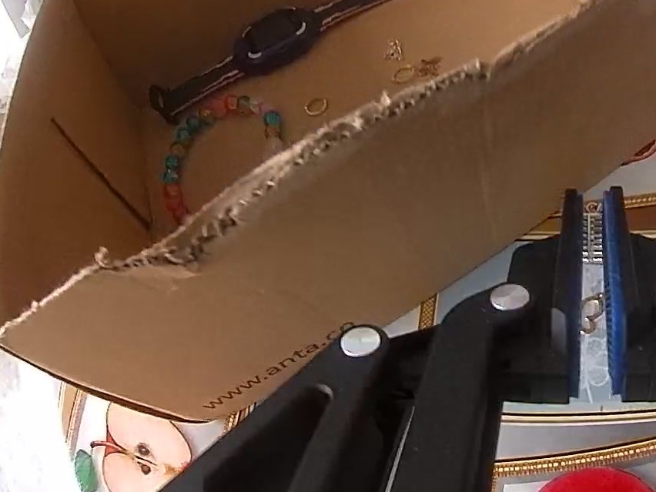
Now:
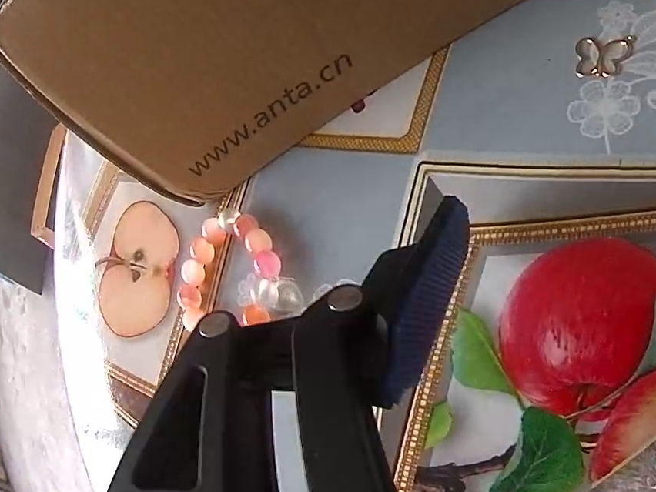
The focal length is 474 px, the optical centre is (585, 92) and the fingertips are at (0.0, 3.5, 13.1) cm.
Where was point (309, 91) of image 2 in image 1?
[317, 348]
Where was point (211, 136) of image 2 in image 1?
[224, 386]
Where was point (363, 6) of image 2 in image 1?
[373, 288]
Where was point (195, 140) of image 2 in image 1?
[208, 390]
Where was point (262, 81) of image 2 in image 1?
[273, 350]
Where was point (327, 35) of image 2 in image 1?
[333, 313]
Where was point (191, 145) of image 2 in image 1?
[204, 393]
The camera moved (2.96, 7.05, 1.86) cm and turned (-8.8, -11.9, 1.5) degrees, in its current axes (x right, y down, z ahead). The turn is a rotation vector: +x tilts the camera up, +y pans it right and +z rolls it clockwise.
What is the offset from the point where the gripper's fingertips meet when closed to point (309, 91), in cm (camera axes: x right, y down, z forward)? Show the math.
Match in image 1: (317, 348)
Lens distortion: too large to triangulate
Depth by eye ≈ 14.0 cm
Right of the camera ≈ -9.3 cm
Down from the camera ≈ 0.0 cm
From the fingertips = (right, down, depth) − fingertips = (-9.3, 0.0, 14.0) − (0.0, 3.5, 13.1) = (-9.3, -3.5, 0.9) cm
Between the fingers? no
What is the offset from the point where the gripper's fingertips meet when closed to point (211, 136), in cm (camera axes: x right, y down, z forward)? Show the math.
Match in image 1: (224, 386)
Lens distortion: too large to triangulate
Depth by eye ≈ 12.1 cm
Right of the camera ≈ -12.5 cm
Down from the camera ≈ 1.5 cm
From the fingertips = (right, down, depth) − fingertips = (-12.5, 1.5, 12.1) − (0.0, 3.5, 13.1) = (-12.5, -2.0, -1.0) cm
Between the fingers? no
